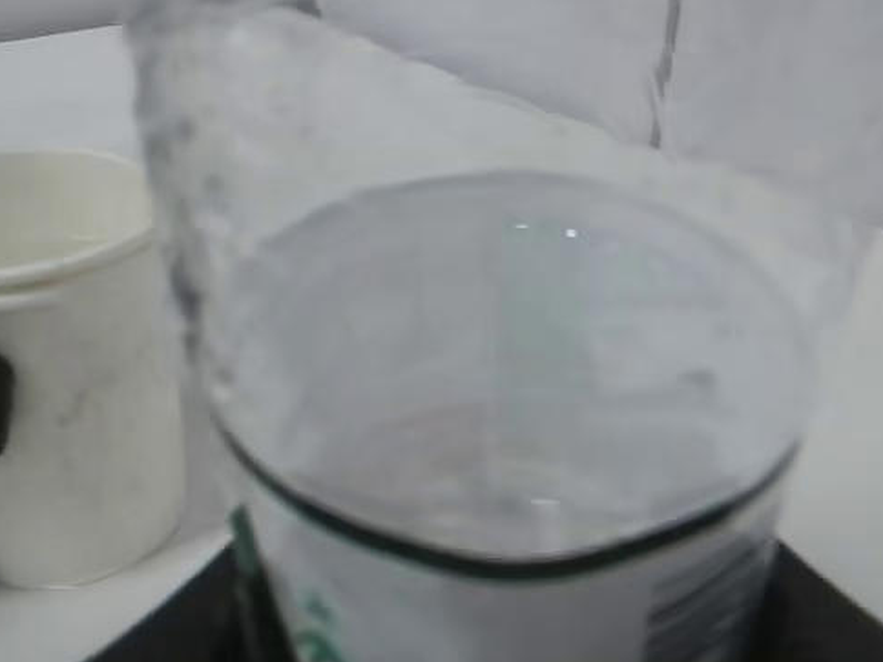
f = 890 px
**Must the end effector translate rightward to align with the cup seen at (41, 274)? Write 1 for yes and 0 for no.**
0

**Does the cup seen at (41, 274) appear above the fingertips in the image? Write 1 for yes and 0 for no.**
1

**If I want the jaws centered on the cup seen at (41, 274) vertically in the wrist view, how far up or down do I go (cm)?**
1.8 centimetres up

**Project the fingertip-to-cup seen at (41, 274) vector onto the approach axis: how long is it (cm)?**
7.0 centimetres

